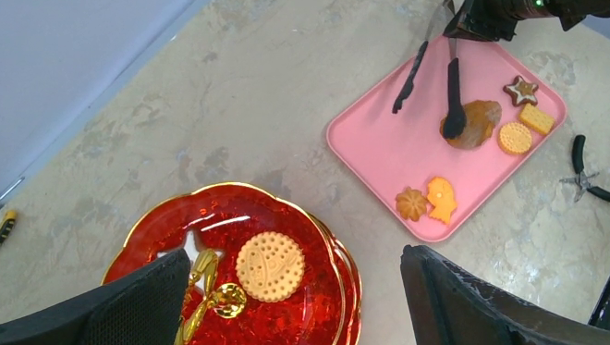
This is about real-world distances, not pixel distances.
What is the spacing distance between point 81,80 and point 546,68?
0.69m

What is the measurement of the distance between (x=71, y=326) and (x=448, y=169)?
0.52 metres

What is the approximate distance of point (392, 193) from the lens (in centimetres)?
53.2

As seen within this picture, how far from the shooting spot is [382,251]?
0.51 metres

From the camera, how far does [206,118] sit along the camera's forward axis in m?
0.58

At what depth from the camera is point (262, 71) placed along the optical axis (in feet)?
1.97

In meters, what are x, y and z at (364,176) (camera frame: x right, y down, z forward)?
(0.082, 0.005, 0.541)

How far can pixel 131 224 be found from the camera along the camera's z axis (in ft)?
1.73

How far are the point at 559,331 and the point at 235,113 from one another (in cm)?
54.3

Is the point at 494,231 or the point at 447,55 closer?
the point at 494,231

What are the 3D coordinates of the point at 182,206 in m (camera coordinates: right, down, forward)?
(-0.086, 0.024, 0.282)

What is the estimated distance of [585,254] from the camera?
500 mm

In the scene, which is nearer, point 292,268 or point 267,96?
point 292,268

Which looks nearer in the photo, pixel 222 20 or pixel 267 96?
pixel 267 96

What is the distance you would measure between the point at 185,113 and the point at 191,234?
0.34m

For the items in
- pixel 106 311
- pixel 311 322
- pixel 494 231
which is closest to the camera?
pixel 106 311

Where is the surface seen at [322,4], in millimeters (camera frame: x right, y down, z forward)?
(28, -267, 640)

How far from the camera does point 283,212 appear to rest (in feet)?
0.93

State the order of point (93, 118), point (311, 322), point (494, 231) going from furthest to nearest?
point (93, 118) → point (494, 231) → point (311, 322)

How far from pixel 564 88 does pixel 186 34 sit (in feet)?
1.91

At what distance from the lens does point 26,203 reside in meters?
0.54

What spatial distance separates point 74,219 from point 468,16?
57.4cm

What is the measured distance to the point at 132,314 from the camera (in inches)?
4.09
